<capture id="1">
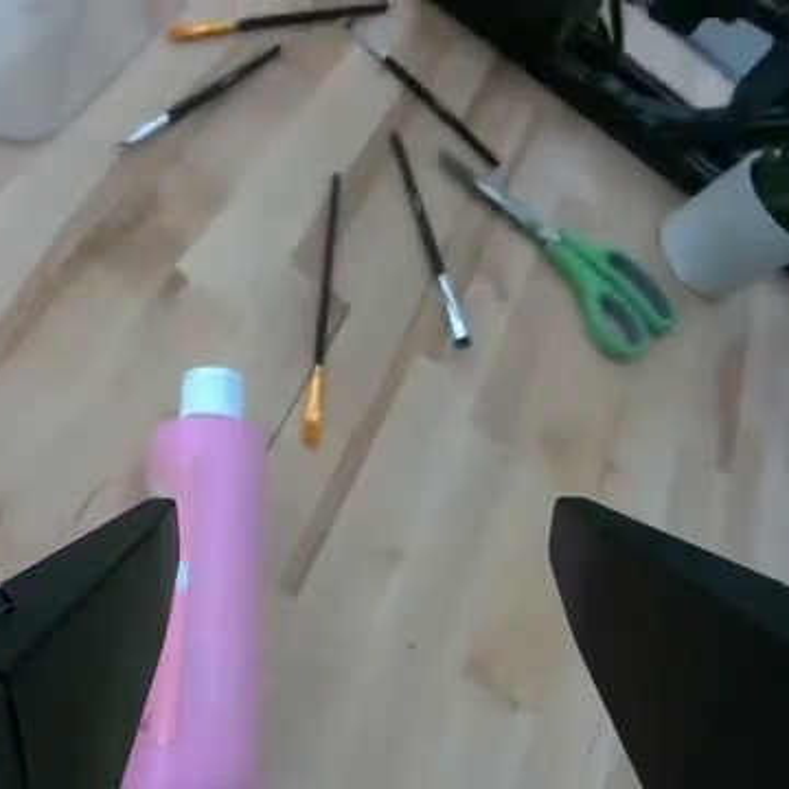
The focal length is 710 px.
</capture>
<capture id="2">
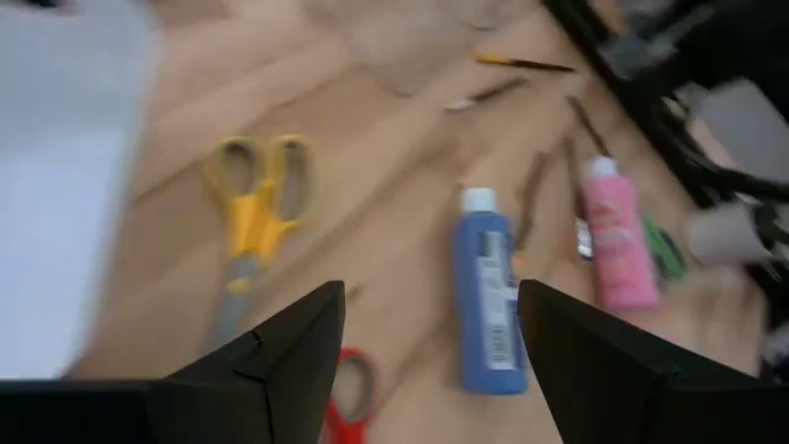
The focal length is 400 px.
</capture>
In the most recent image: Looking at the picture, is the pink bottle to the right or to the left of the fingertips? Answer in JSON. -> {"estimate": "right"}
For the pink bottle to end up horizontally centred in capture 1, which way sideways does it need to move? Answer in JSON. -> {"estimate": "right"}
